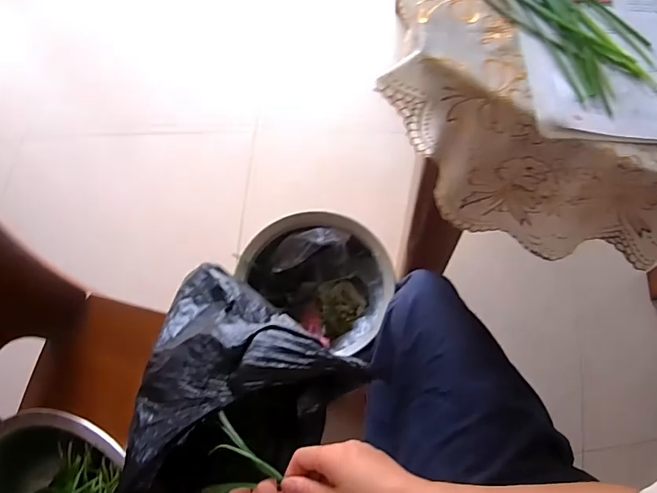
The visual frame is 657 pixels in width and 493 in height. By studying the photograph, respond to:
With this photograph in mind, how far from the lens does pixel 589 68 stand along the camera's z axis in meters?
0.349

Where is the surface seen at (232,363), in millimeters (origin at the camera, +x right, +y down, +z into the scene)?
(-90, 111, 441)

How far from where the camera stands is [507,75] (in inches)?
14.26

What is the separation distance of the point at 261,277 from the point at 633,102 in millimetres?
672

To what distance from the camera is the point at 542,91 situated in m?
0.347

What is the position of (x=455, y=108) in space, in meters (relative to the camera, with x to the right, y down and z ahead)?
(0.111, -0.119, 0.400)

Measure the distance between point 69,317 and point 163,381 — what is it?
0.969ft

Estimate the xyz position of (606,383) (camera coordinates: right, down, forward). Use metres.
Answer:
(0.609, 0.316, 0.911)

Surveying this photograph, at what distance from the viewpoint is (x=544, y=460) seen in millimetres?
472

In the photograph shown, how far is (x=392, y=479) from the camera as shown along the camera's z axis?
0.325 metres

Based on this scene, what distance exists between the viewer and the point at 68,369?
2.064ft

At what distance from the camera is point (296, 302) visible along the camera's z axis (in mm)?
1030

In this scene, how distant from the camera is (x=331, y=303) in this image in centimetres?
96.6

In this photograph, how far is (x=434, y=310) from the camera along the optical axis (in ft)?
1.876
